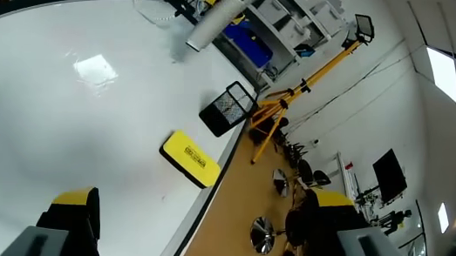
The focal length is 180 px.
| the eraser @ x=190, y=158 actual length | 11.3 cm |
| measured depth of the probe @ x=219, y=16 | 31.9 cm |
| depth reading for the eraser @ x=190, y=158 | 30.1 cm |
